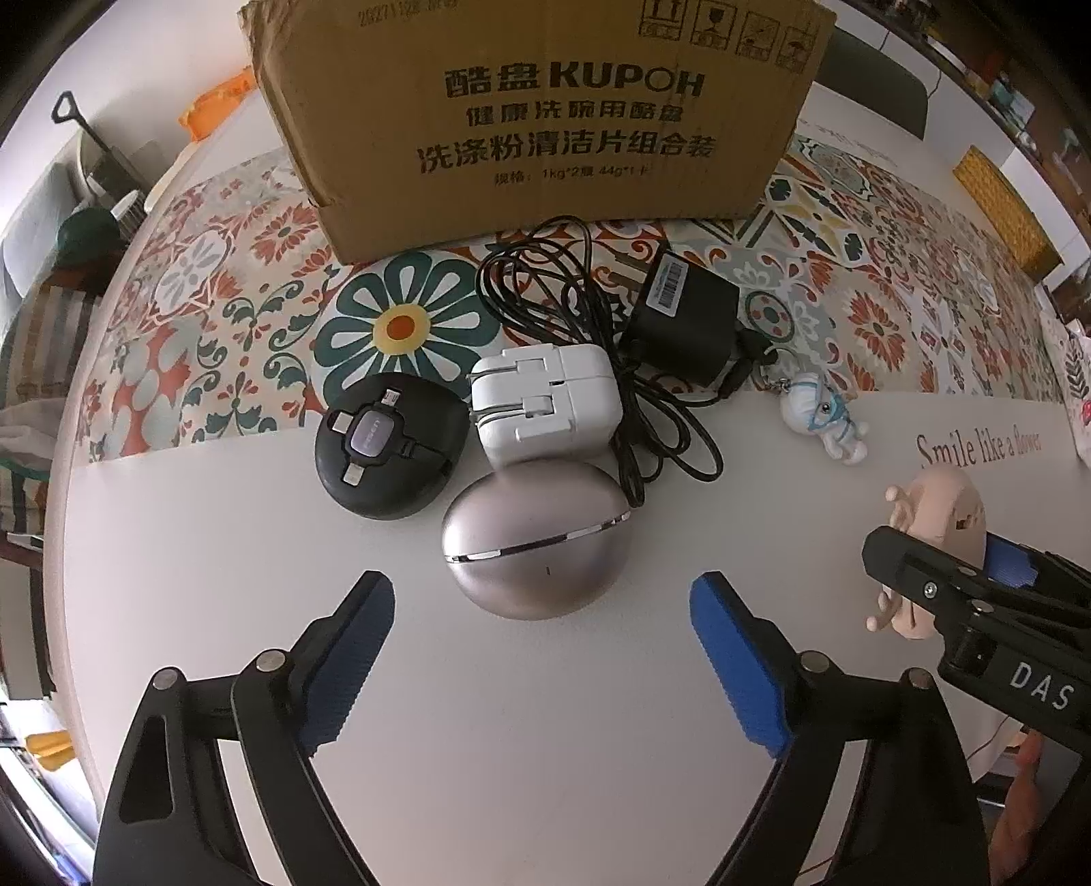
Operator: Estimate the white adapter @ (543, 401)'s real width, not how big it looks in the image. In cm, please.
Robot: 4 cm
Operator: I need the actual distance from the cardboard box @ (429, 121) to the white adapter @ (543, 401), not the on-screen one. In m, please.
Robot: 0.12 m
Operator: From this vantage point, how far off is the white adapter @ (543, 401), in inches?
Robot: 5 in
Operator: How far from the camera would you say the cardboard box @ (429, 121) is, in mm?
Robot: 115 mm
